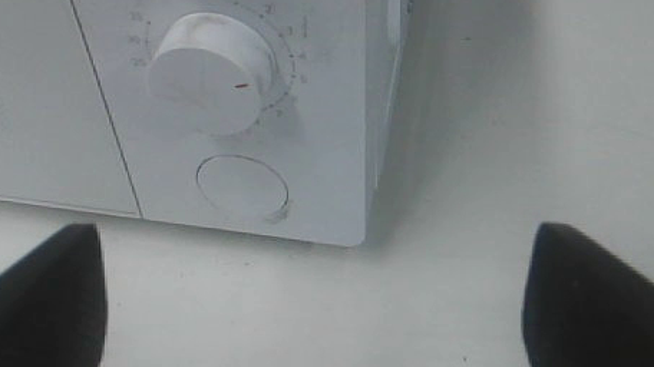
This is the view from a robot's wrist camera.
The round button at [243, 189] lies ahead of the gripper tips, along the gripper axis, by 0.141m.
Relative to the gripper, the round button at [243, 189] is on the left.
